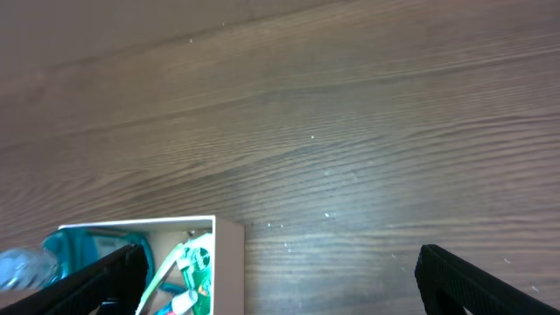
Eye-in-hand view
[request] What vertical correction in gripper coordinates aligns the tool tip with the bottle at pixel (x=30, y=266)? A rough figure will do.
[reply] Move 11cm down.
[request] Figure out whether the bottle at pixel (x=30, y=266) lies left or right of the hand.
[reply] That's left.
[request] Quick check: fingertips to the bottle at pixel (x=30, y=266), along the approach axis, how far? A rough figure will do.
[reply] 10cm ahead.
